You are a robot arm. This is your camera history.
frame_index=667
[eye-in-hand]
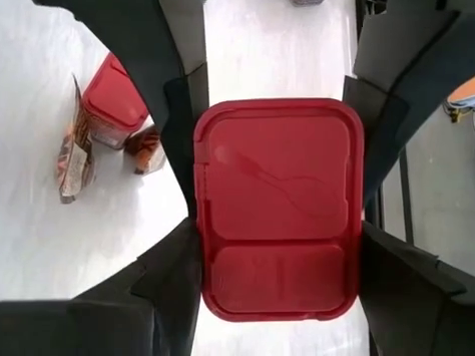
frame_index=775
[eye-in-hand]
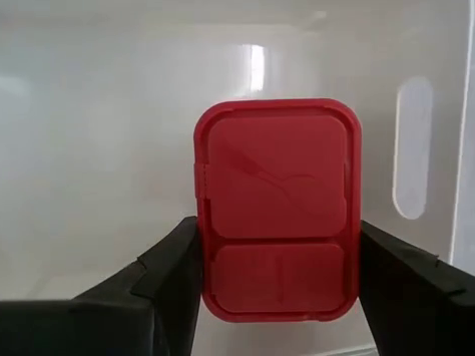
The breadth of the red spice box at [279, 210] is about 4.5 centimetres.
